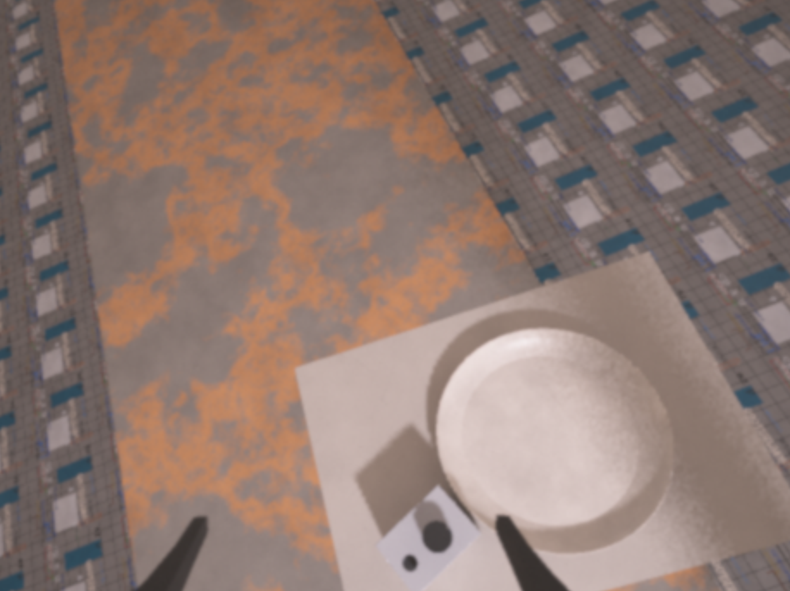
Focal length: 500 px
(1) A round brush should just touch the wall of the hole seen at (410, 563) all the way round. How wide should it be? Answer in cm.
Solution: approx. 1.4 cm
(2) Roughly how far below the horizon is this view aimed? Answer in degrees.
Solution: approx. 65°
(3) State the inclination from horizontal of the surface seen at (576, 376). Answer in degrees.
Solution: approx. 0°
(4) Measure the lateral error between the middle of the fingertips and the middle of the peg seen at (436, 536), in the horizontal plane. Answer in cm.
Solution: approx. 1.4 cm
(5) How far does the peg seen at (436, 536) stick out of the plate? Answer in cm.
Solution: approx. 1.4 cm
